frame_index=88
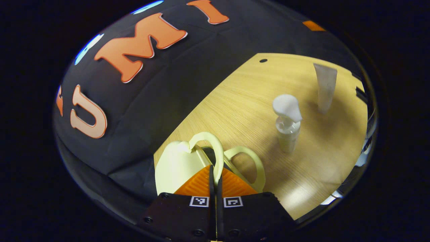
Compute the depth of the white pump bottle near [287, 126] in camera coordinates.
Around 142 mm.
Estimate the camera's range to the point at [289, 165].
Around 210 mm.
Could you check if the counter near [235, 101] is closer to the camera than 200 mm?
No.
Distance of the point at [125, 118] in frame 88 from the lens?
Around 415 mm.
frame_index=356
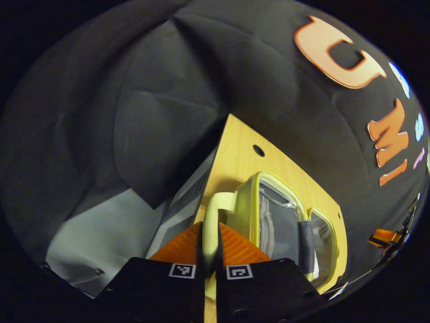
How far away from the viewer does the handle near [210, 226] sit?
Around 117 mm.
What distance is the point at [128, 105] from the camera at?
Around 403 mm.
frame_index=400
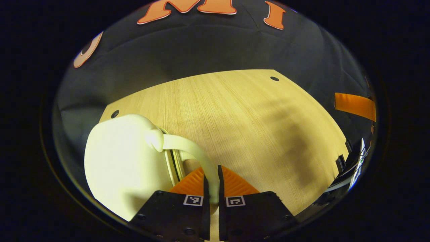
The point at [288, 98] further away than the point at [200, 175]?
Yes.
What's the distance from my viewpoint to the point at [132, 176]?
Around 94 mm.
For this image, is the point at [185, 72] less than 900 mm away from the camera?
Yes.
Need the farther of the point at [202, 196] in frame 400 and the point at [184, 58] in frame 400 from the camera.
The point at [184, 58] in frame 400.
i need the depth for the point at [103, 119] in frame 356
Around 382 mm.
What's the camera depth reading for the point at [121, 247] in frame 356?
Around 551 mm.
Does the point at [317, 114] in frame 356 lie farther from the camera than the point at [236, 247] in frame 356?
Yes.
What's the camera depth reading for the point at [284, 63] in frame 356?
Around 323 mm.
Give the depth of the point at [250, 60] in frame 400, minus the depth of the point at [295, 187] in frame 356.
-73 mm.
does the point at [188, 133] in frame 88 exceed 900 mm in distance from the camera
No.
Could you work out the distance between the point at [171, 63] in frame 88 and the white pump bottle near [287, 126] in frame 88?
Around 507 mm.
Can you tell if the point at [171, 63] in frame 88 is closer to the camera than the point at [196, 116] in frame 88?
Yes.
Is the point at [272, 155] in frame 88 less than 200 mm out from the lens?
No.
